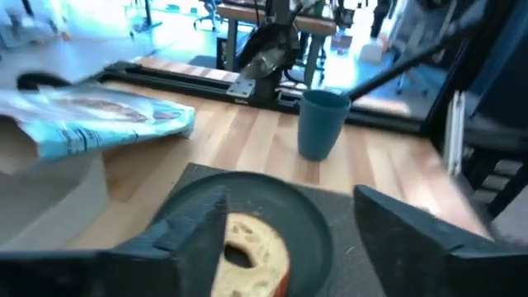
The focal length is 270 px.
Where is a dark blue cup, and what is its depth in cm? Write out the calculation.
Pixel: (323, 132)
Edge pixels: (309, 159), (328, 91)
Apparent size = sqrt((328 - 309)^2 + (159 - 91)^2) = 71 px
True size: about 11.7 cm
Distance from the camera = focal length * true size / apparent size = 270 * 11.7 / 71 = 44.5 cm
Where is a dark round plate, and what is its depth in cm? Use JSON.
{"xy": [262, 197], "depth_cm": 35.4}
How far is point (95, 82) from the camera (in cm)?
58.2
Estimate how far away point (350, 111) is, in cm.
61.2
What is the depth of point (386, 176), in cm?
44.8
